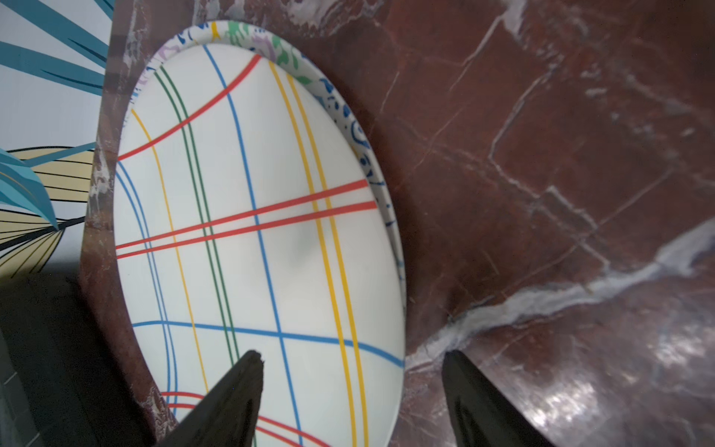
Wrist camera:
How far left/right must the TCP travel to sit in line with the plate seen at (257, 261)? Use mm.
55 mm left, approximately.
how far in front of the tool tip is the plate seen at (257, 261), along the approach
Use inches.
About 2.2 in along the axis.
